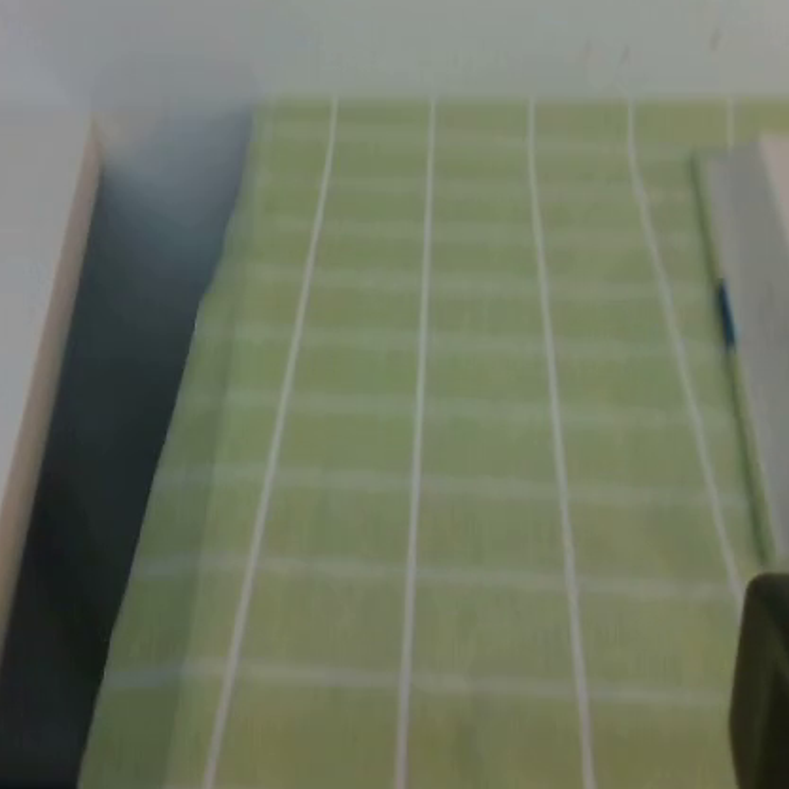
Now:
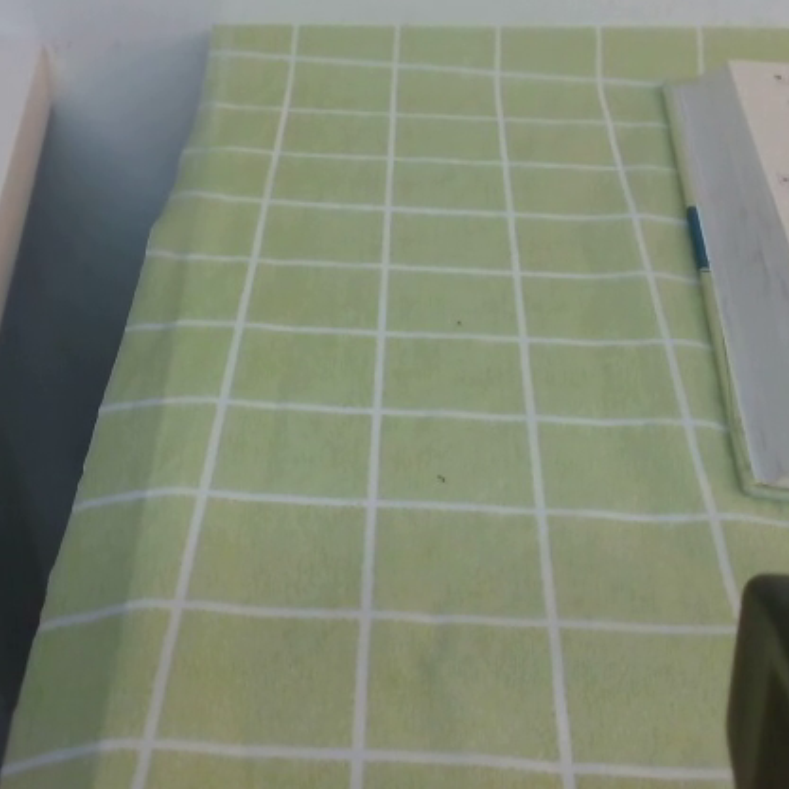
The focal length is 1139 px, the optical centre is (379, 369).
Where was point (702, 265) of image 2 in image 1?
[731, 342]
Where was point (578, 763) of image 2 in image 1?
out of view
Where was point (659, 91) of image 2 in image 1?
[690, 163]
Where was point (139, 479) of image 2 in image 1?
[192, 548]
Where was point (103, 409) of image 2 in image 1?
[156, 481]
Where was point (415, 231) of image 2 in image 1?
[452, 304]
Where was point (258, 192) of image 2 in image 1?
[303, 263]
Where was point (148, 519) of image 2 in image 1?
[201, 586]
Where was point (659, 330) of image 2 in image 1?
[687, 404]
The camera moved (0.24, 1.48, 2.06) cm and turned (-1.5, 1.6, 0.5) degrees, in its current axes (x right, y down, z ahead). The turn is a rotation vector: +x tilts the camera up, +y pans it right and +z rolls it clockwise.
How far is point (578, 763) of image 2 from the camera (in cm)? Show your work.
Same point in image 1: out of view, so can't triangulate
Depth ≈ 28.0 cm
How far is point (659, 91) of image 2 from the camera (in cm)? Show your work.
Same point in image 1: (690, 163)
Lens distortion: small
Corrected for the turn = (690, 163) rotated by (1.5, -1.6, -0.5) degrees = (656, 131)
Parallax in y = 131 − 91 = 40 px
Pixels from centre = 131 − 369 = -238 px
Depth = (focal length × move down − pixels from centre × move ahead) ÷ parallax = (1139 × 1.48 − (-238) × 2.06) ÷ 40 = (1685.72 − (-490.28)) ÷ 40 = 2176 ÷ 40 = 54.4 cm
